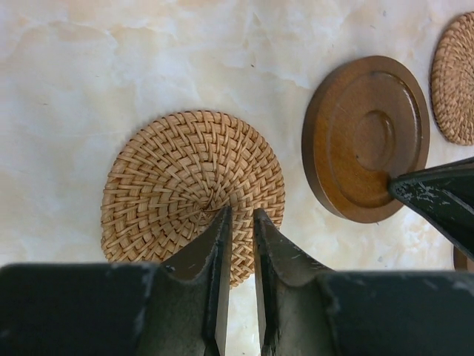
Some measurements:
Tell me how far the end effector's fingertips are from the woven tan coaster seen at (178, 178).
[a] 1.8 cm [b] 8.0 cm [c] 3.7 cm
c

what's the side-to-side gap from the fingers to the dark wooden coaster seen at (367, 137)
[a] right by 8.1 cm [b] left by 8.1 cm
a

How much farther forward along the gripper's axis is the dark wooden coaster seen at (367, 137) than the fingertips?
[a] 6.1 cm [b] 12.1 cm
a

